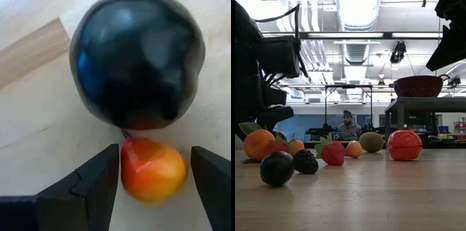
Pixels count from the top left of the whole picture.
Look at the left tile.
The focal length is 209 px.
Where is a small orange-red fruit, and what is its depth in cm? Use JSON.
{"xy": [128, 170], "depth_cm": 9.6}
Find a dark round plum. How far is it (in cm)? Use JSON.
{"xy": [136, 60], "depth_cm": 6.9}
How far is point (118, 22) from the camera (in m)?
0.069
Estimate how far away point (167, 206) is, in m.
0.114
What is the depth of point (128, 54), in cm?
6.9
